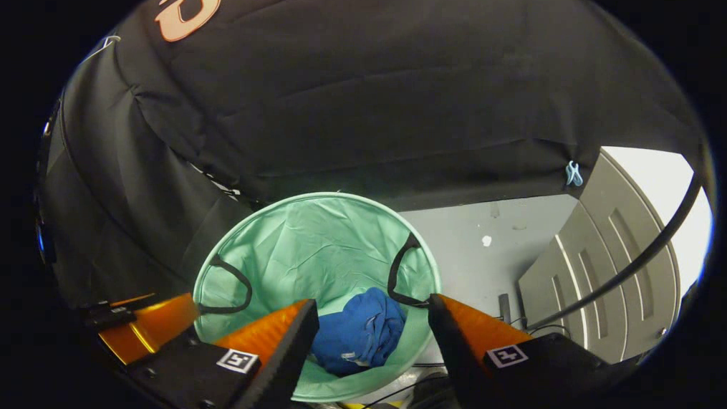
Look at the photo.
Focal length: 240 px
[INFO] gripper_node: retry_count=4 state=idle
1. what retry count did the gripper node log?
The logged retry count is 4.
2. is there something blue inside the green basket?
Yes, a blue cloth.
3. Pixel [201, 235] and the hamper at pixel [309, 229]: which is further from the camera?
In this photo, of pixel [201, 235] and the hamper at pixel [309, 229], the more distant one is pixel [201, 235].
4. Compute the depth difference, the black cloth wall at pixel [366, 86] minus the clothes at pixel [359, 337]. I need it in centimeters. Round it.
From the camera, the black cloth wall at pixel [366, 86] is more distant than the clothes at pixel [359, 337] by 15 centimetres.
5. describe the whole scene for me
A round, light green fabric basket with black handles sits in front of the gripper, with a blue piece of cloth inside it. Black fabric hangs behind it, and there's a pale plastic drawer-like unit on the right. The gripper's orange and black fingers reach in from the bottom of the frame.
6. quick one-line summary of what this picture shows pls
A wide-angle view from a gripper over an open green fabric hamper holding a crumpled blue cloth, with black fabric draped behind.
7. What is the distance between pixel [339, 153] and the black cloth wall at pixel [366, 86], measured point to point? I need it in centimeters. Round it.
The vector from pixel [339, 153] to the black cloth wall at pixel [366, 86] has a length of 30 centimetres.
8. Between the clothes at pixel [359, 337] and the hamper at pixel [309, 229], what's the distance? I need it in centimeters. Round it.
The actual distance between the clothes at pixel [359, 337] and the hamper at pixel [309, 229] is close to 31 centimetres.
